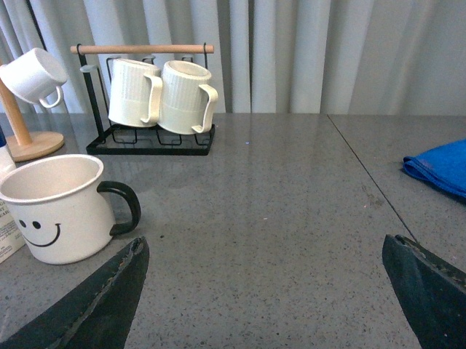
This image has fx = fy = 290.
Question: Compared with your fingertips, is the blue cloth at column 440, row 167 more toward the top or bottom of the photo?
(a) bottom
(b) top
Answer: b

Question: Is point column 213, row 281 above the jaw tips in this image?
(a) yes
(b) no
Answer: b

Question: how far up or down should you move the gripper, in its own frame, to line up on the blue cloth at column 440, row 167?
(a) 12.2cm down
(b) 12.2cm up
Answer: a

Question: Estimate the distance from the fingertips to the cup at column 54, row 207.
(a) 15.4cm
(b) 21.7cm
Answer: b

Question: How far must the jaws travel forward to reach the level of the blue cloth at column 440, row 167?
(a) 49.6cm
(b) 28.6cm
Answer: b

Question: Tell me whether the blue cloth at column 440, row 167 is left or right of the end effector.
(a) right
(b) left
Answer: a

